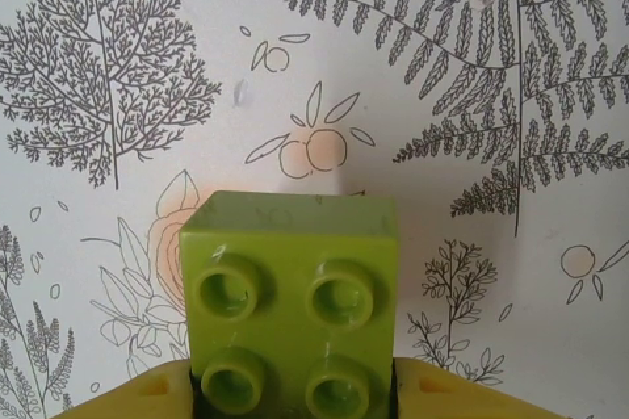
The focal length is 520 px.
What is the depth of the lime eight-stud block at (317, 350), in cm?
8.3
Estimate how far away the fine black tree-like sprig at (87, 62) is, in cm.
13.4
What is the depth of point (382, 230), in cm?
7.8
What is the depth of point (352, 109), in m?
0.122
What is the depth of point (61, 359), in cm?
16.2
